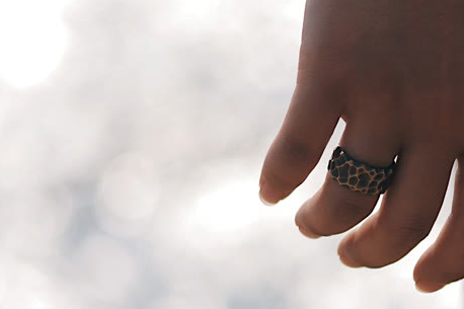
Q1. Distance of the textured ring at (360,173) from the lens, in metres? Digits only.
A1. 0.504

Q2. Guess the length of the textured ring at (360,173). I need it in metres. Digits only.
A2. 0.020

